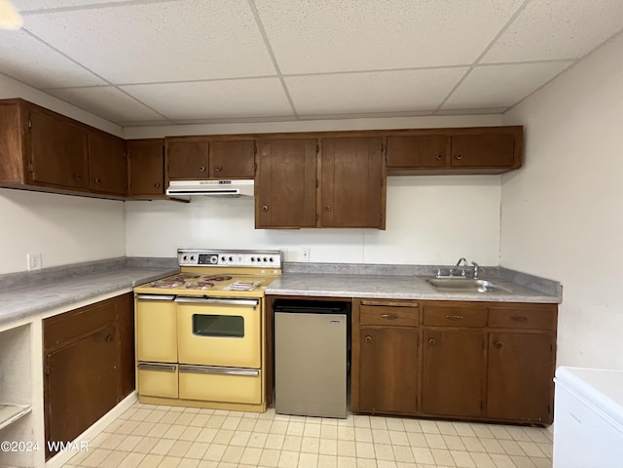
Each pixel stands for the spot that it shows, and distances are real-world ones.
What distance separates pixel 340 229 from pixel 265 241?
0.72 m

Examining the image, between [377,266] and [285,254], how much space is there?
0.85 meters

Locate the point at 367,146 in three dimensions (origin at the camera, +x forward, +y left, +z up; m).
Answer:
(2.22, -0.45, 0.69)

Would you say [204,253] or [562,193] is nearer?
[562,193]

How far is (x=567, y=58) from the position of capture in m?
1.56

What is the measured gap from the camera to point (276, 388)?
201cm

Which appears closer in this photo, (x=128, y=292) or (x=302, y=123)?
(x=128, y=292)

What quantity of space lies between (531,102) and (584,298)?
1398 mm

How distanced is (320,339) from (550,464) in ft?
4.85

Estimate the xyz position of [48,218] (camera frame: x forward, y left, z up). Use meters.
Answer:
(2.06, 1.95, 0.11)

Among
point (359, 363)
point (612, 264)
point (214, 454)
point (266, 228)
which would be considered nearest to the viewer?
point (612, 264)

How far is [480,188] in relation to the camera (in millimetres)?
2439

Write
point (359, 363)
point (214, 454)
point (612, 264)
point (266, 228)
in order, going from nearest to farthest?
point (612, 264) < point (214, 454) < point (359, 363) < point (266, 228)

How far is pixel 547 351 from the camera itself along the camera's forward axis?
71.5 inches

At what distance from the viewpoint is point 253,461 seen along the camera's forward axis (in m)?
1.61

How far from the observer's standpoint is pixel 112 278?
2205mm

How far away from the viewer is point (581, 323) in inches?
62.9

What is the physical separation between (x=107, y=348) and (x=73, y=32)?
1.85m

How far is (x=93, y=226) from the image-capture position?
8.00 ft

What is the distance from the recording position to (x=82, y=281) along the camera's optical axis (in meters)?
2.08

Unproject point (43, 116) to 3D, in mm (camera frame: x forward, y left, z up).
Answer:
(1749, 1684, 737)

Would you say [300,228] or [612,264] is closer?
[612,264]

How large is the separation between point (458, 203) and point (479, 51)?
127 centimetres
